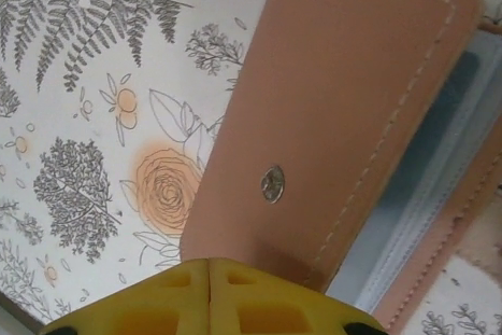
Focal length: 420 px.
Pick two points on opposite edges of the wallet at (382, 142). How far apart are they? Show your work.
Real size ≈ 7.9 cm
Endpoints: (235, 90), (498, 184)
Size in pixels = √((498 − 235)² + (184 − 90)²) = 279 px
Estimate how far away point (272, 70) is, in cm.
12.1
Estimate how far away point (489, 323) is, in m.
0.122
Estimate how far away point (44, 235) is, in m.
0.227
